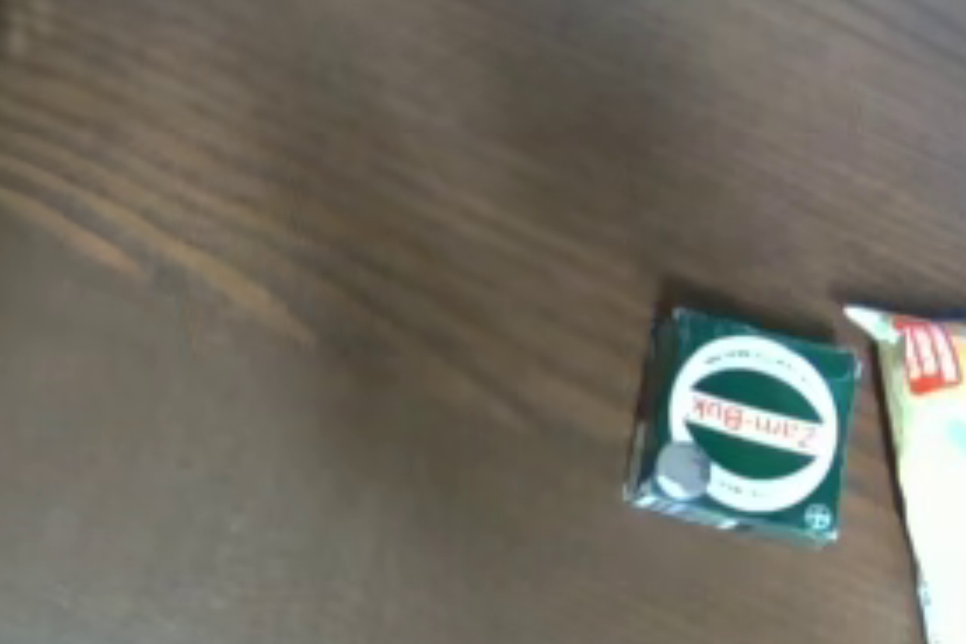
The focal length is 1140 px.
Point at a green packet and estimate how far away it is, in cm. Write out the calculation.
Location: (743, 386)
Edges: (642, 407), (845, 444)
Size in the image = √((845 − 642)² + (444 − 407)²) = 206 px
Real size ≈ 6.5 cm
Depth = focal length × real size ÷ size in the image = 1140 × 6.5 ÷ 206 = 36.0 cm
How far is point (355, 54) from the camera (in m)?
0.409
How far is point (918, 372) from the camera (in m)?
0.357
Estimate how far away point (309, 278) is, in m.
0.383
